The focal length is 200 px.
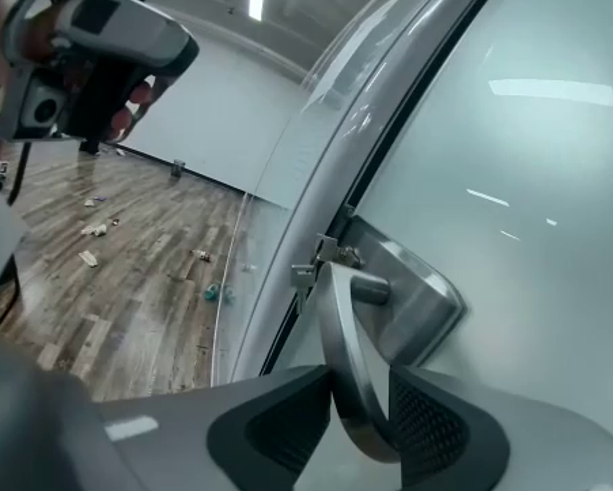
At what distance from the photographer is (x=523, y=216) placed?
2.62 inches

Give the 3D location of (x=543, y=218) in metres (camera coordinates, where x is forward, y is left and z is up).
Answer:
(0.057, -0.110, 0.017)

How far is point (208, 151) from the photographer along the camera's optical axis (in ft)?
12.613

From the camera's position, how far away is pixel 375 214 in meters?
0.187

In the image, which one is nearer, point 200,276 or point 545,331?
point 545,331

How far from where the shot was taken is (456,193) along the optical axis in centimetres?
11.1

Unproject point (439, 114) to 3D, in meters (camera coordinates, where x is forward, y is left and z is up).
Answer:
(0.143, -0.111, 0.122)

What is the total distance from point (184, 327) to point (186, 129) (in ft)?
13.393

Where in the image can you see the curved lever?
(351, 358)

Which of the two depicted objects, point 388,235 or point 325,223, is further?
point 325,223

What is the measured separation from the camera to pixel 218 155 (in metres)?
3.879

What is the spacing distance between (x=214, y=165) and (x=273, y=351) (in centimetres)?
439.1

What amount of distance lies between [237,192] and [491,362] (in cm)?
426.3

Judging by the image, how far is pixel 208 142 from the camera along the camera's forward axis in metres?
3.788

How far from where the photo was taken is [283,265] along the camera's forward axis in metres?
0.254

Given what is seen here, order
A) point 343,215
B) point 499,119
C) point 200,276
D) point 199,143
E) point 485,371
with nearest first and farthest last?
point 485,371 → point 499,119 → point 343,215 → point 200,276 → point 199,143

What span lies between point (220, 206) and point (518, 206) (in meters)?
3.652

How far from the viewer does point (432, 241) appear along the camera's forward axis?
11.8 cm
